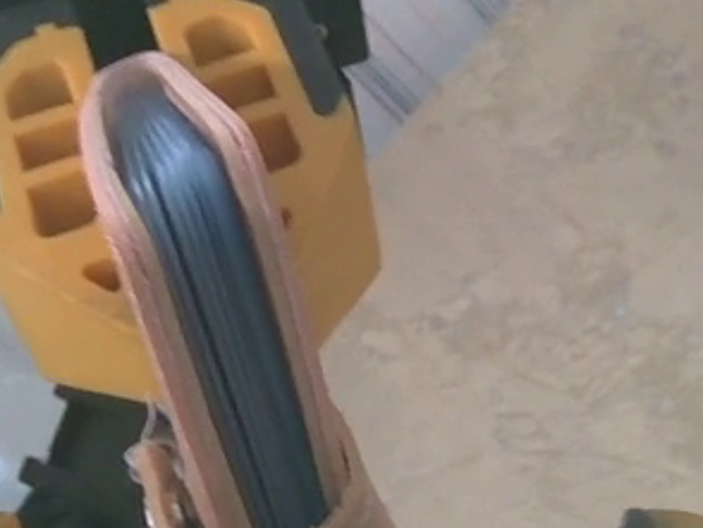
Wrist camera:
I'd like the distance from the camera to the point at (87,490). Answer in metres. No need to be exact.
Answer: 0.45
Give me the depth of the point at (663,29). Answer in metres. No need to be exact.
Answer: 0.58
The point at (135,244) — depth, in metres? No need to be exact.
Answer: 0.09
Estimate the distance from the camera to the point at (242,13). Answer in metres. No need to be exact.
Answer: 0.16
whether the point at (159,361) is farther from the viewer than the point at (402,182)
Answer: nope
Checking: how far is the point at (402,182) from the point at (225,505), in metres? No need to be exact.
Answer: 0.61
